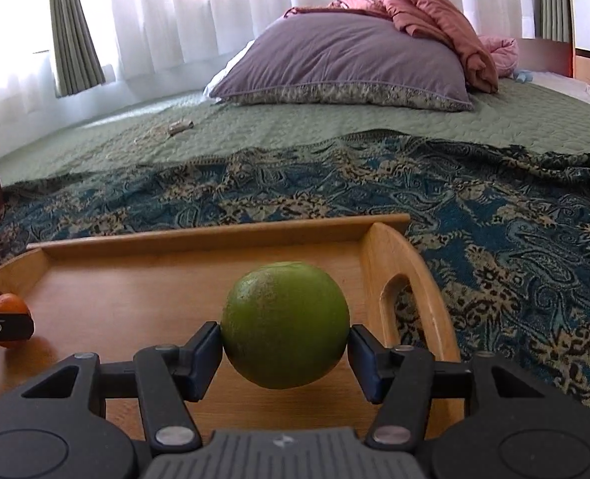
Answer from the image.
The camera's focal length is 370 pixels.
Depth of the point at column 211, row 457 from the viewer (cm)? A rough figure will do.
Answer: roughly 5 cm
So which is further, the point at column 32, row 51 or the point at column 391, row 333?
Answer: the point at column 32, row 51
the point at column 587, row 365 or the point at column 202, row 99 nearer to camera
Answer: the point at column 587, row 365
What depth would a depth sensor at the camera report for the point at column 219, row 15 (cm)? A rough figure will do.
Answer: roughly 138 cm
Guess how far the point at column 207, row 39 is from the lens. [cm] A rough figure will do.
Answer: roughly 144 cm
